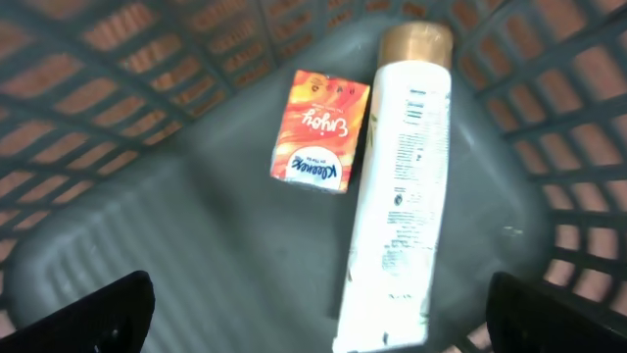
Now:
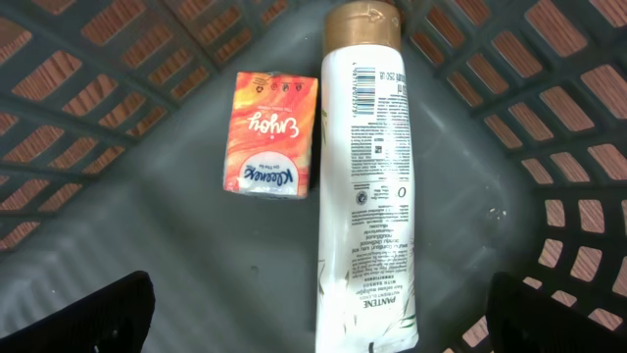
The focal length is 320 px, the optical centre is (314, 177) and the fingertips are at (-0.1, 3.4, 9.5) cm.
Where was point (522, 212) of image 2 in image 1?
[536, 232]
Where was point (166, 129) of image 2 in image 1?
[220, 113]
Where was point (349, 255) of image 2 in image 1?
[381, 250]
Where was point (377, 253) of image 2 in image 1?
[405, 252]
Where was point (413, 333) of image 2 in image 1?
[425, 330]
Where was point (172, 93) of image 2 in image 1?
[235, 81]
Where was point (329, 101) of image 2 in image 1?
[380, 108]
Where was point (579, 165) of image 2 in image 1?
[598, 195]
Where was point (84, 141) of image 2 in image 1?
[156, 114]
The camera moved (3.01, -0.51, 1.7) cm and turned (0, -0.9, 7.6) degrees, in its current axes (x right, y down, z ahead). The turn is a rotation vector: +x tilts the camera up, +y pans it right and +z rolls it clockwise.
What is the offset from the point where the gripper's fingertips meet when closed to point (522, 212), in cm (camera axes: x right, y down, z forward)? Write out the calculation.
Same point in image 1: (536, 232)
Lens distortion: small
Without the rotation = (536, 232) rotated by (0, 0.9, -7.6) degrees = (549, 202)
Shift in x = 549 - 522 = 27 px
Pixels from centre = 549 - 314 = 235 px
Depth = (focal length · move right - pixels from centre · move ahead) / shift = (320 · 3.01 - 235 · 1.7) / 27 = (963.2 - 399.5) / 27 = 563.7 / 27 = 20.9 cm
Right of the camera ≈ 13.8 cm
Down from the camera ≈ 2.3 cm
From the fingertips = (right, down, depth) - fingertips = (13.8, 2.3, 20.9) - (-0.1, 3.4, 9.5) = (13.9, -1.1, 11.4) cm
Between the fingers? no
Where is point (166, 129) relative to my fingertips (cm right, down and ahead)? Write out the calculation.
Same point in image 1: (220, 113)
Lens distortion: small
Without the rotation = (220, 113) rotated by (0, 0.9, -7.6) degrees = (218, 126)
Shift in x = 218 - 166 = 52 px
Pixels from centre = 218 - 314 = -96 px
Depth = (focal length · move right - pixels from centre · move ahead) / shift = (320 · 3.01 - (-96) · 1.7) / 52 = (963.2 - (-163.2)) / 52 = 1126.4 / 52 = 21.7 cm
Right of the camera ≈ -10.2 cm
Down from the camera ≈ -3.3 cm
From the fingertips = (right, down, depth) - fingertips = (-10.2, -3.3, 21.7) - (-0.1, 3.4, 9.5) = (-10.1, -6.7, 12.2) cm
Between the fingers? no
